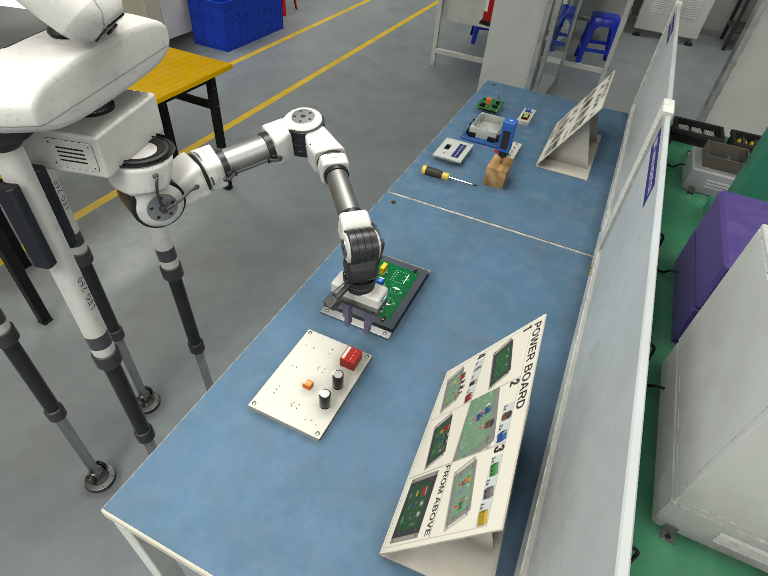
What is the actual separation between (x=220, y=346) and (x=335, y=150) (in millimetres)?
1368

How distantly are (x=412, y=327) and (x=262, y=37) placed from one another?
191.74 inches

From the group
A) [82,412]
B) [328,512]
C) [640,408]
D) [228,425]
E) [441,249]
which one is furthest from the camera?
[82,412]

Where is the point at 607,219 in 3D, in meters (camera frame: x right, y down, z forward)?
(0.694, -0.213, 1.545)

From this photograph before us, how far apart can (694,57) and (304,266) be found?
18.272 ft

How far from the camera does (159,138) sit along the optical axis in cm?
98.2

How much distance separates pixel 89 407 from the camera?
190.4 cm

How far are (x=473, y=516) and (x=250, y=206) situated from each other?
2.544 meters

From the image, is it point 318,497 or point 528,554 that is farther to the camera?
point 318,497

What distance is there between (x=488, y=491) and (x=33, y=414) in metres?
1.875

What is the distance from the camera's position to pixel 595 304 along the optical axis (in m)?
1.147

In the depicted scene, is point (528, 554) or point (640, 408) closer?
point (640, 408)

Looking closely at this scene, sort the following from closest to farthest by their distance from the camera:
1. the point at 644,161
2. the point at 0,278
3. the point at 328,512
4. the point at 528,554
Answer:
1. the point at 528,554
2. the point at 328,512
3. the point at 644,161
4. the point at 0,278

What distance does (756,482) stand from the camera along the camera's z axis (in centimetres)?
75.5

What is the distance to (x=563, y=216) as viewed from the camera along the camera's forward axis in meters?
1.648

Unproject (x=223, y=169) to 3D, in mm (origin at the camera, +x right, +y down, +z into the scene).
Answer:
(-339, -250, 1050)

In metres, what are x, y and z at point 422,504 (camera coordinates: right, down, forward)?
(0.065, 0.364, 0.837)

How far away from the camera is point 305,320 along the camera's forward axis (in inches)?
48.45

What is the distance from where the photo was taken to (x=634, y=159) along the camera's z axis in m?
1.460

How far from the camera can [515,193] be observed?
1.732 m

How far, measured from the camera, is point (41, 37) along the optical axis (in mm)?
807

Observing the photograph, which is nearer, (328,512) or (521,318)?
(328,512)

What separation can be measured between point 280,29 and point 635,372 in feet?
18.695
